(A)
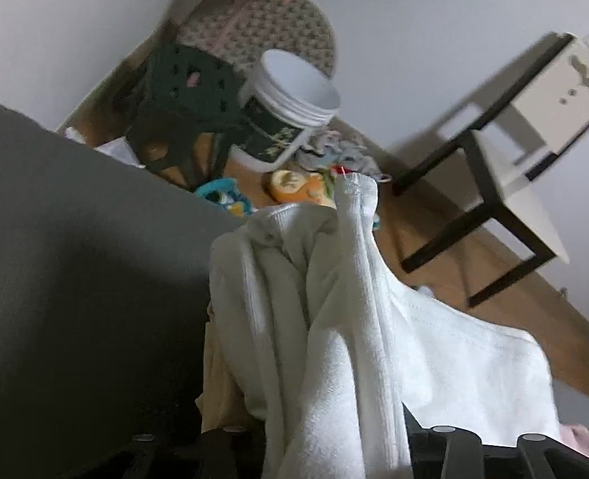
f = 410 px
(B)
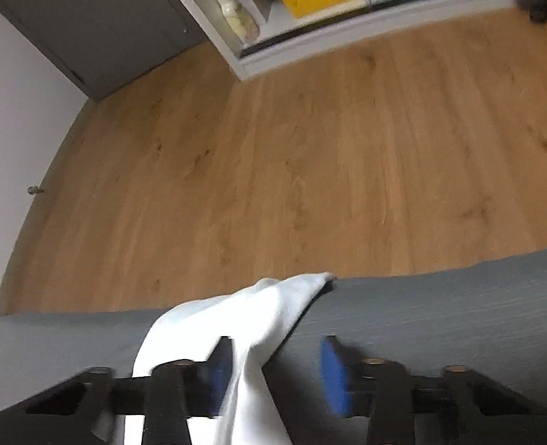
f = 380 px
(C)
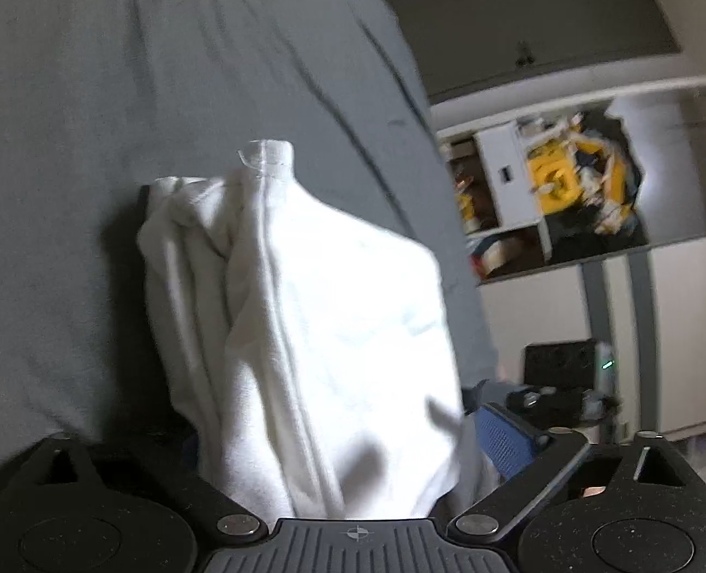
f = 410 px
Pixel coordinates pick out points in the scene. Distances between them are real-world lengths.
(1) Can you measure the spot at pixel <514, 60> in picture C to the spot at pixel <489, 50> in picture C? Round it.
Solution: 17 centimeters
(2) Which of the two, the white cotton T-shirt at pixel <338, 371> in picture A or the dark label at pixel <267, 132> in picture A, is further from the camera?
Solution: The dark label
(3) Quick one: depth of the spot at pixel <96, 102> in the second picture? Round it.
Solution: 218 centimeters
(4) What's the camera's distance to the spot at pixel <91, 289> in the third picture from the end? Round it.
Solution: 18 centimeters
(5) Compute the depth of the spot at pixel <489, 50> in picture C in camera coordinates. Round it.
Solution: 213 centimeters
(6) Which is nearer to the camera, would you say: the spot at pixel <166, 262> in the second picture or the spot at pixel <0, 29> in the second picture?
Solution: The spot at pixel <166, 262> in the second picture
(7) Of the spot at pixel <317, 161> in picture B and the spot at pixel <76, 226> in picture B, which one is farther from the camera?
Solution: The spot at pixel <76, 226> in picture B
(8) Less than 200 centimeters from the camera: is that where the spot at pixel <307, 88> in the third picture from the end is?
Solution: Yep
